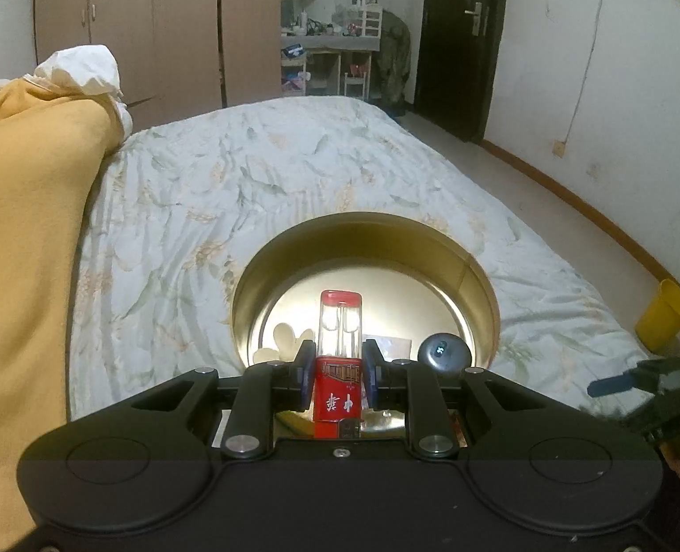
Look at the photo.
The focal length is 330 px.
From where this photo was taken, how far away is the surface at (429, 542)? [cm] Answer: 3.6 centimetres.
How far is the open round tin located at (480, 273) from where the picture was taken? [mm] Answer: 362 millimetres.
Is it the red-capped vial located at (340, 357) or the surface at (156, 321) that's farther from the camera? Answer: The surface at (156, 321).
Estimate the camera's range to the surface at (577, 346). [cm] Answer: 37.2 centimetres.
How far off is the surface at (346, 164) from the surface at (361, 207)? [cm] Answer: 15.7 centimetres.
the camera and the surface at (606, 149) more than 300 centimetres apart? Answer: No.
